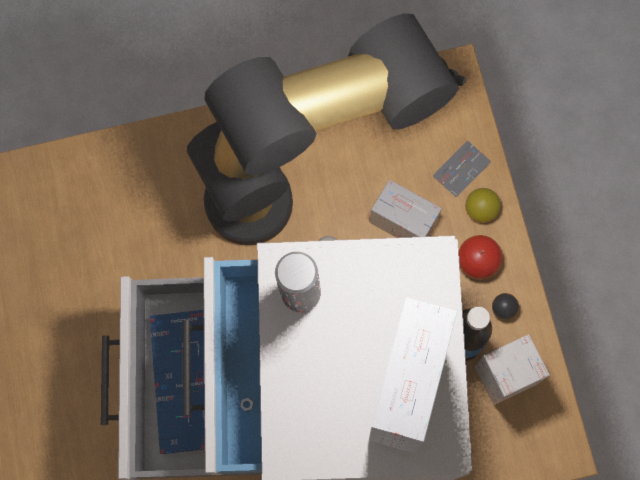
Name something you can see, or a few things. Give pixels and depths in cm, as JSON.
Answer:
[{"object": "box", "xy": [511, 369], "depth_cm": 163.1}]

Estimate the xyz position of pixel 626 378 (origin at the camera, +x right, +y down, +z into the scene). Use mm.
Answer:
(655, 296, 2381)

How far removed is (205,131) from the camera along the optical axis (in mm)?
1611

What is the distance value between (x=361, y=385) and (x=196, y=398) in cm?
30.2

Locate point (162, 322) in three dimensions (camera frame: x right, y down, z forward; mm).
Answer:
(-235, 123, 1662)

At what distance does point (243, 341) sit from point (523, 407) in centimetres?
47.8

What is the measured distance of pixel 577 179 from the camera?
249.0 cm

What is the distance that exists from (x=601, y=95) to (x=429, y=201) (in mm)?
882

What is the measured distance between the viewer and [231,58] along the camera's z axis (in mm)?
2584

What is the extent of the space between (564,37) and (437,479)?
132.4 cm

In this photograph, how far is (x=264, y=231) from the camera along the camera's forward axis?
179.2 centimetres

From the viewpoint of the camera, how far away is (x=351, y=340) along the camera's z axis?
1464 mm

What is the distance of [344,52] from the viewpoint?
2.579m

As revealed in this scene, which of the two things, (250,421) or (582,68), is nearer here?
(250,421)

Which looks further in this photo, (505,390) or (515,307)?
(515,307)

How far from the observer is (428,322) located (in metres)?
1.249

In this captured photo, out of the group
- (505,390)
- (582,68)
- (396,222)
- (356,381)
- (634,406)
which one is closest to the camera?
(356,381)

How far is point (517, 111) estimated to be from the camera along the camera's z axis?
2533 millimetres
